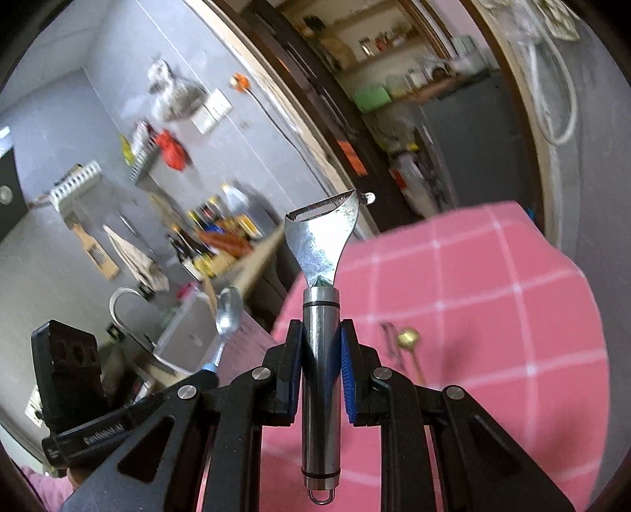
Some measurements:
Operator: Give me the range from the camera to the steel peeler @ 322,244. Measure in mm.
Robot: 123 mm.
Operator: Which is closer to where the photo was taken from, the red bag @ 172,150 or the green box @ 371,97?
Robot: The red bag.
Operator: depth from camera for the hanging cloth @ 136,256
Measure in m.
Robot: 0.763 m.
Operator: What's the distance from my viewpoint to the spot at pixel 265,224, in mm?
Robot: 842 mm.
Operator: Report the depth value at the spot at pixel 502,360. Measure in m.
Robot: 0.167 m.
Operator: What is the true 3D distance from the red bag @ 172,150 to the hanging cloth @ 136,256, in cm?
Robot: 43.7 cm.
